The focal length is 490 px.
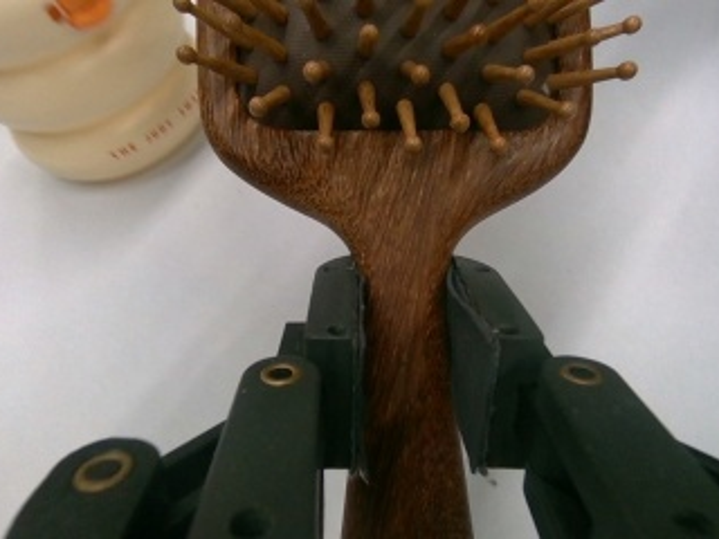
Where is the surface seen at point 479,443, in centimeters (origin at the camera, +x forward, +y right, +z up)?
(7.6, 1.9, -2.7)

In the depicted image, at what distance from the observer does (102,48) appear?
7.43 inches

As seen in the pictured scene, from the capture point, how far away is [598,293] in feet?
0.570

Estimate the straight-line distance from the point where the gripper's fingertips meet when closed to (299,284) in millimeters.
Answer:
87

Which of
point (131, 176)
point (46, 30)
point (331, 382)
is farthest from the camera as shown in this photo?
point (131, 176)

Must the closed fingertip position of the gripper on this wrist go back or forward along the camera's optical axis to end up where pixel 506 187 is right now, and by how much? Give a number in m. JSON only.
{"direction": "back", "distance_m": 0.027}

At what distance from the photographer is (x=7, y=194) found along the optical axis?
0.248 metres

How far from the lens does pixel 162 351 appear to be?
0.617 ft

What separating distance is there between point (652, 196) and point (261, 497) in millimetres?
195

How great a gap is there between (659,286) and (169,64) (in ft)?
0.715

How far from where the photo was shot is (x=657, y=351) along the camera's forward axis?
0.527ft

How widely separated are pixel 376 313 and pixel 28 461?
0.162 meters

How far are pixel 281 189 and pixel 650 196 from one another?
164mm

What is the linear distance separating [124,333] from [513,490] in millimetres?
154

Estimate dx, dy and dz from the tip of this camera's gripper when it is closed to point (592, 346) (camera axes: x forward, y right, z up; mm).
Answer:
(51, 70, -19)

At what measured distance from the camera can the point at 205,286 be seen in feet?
0.658

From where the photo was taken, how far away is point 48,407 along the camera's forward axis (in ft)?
0.602

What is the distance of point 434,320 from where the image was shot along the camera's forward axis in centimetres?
9.0

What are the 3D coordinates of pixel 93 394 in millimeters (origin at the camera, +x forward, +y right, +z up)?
(184, -101, -47)

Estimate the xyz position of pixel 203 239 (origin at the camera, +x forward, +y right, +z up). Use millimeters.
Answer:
(213, -69, 13)

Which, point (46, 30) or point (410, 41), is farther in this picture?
point (46, 30)

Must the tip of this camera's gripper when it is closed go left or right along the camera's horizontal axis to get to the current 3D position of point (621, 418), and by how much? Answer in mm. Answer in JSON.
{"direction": "right", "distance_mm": 23}

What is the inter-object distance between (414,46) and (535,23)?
0.022 meters

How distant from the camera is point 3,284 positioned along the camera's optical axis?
218mm

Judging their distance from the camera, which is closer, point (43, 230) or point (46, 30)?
point (46, 30)

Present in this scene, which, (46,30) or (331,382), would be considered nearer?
(331,382)

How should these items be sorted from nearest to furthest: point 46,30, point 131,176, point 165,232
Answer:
point 46,30
point 165,232
point 131,176
